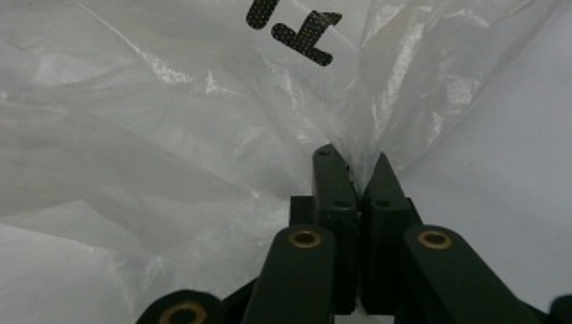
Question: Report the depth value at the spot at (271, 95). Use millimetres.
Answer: 148 millimetres

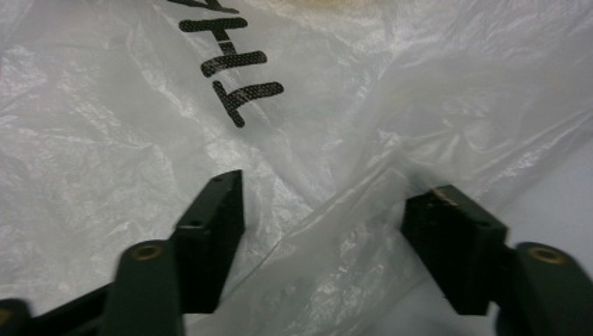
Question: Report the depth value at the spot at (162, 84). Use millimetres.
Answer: 176 millimetres

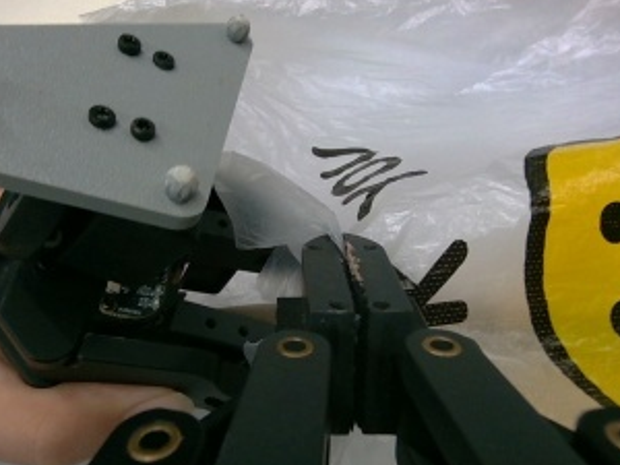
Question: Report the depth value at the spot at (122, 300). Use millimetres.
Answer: 94 millimetres

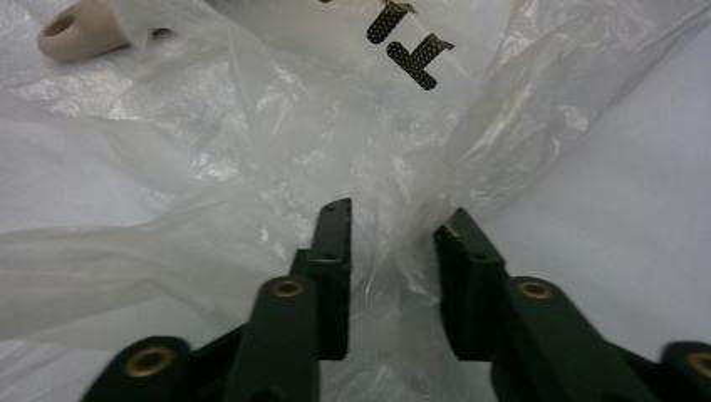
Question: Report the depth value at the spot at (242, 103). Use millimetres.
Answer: 183 millimetres

